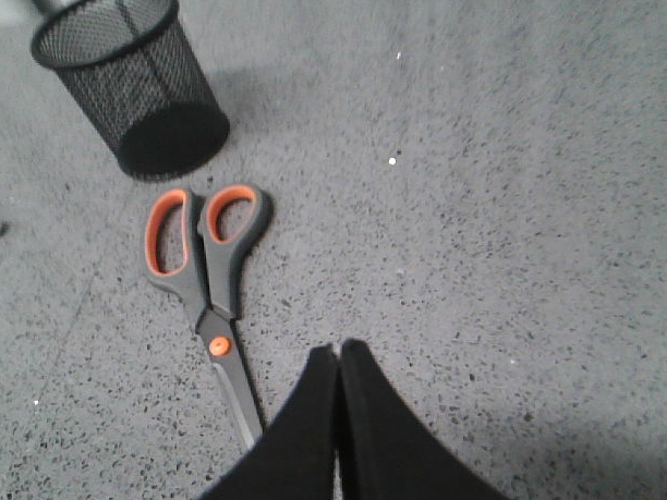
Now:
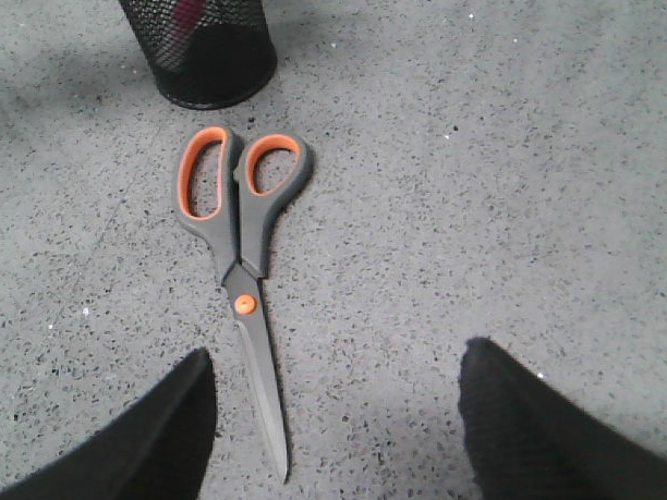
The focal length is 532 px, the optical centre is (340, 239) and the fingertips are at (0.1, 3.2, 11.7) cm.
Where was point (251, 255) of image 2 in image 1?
[221, 299]
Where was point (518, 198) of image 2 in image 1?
[465, 203]
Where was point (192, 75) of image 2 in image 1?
[150, 151]
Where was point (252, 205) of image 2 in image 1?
[217, 253]
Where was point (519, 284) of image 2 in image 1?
[479, 280]
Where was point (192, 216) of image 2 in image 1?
[161, 273]
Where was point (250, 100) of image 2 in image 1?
[207, 163]
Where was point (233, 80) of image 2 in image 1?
[188, 147]
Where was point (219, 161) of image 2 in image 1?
[182, 220]
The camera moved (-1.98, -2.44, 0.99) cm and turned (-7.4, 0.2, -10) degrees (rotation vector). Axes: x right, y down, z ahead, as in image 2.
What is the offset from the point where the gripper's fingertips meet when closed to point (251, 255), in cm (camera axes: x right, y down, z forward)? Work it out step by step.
Match in image 1: (221, 299)
Lens distortion: small
Without the rotation = (221, 299) rotated by (7.4, -0.2, 10) degrees = (217, 209)
Shift in y = 209 - 255 = -46 px
Pixels from centre = 209 - 239 = -30 px
Depth = (focal length · move down - pixels from centre · move ahead) / shift = (532 · (-2.44) - (-30) · 0.99) / (-46) = (-1298.08 - (-29.7)) / (-46) = -1268.38 / (-46) = 27.6 cm
Right of the camera = (x - centre x) · depth / focal length = (251 - 340) · 27.6 / 532 = -4.6 cm
Down from the camera = (y - centre y) · depth / focal length = (255 - 239) · 27.6 / 532 = 0.8 cm
From the fingertips = (right, down, depth) - fingertips = (-4.6, 0.8, 27.6) - (0.1, 3.2, 11.7) = (-4.7, -2.4, 15.9) cm
Between the fingers? no
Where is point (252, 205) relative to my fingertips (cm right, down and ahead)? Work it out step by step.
Match in image 1: (217, 253)
Lens distortion: small
Without the rotation = (217, 253) rotated by (7.4, -0.2, 10) degrees = (220, 162)
Shift in y = 162 - 205 = -43 px
Pixels from centre = 162 - 239 = -77 px
Depth = (focal length · move down - pixels from centre · move ahead) / shift = (532 · (-2.44) - (-77) · 0.99) / (-43) = (-1298.08 - (-76.23)) / (-43) = -1221.85 / (-43) = 28.4 cm
Right of the camera = (x - centre x) · depth / focal length = (252 - 340) · 28.4 / 532 = -4.7 cm
Down from the camera = (y - centre y) · depth / focal length = (205 - 239) · 28.4 / 532 = -1.8 cm
From the fingertips = (right, down, depth) - fingertips = (-4.7, -1.8, 28.4) - (0.1, 3.2, 11.7) = (-4.8, -5.0, 16.7) cm
Between the fingers? no
